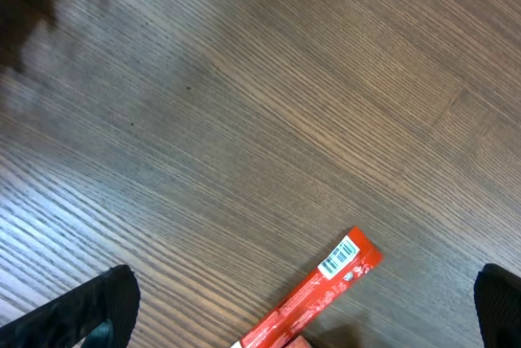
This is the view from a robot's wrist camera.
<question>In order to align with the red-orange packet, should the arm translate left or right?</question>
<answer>right</answer>
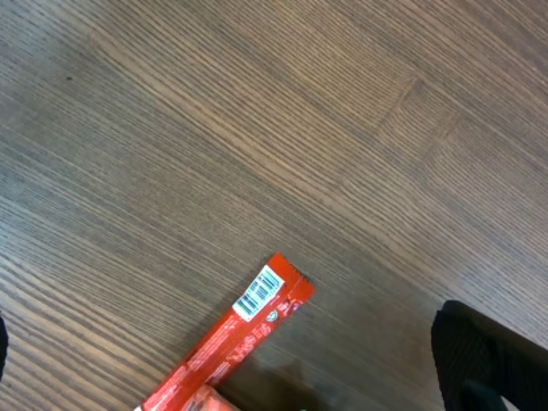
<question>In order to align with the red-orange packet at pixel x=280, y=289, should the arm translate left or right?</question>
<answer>right</answer>
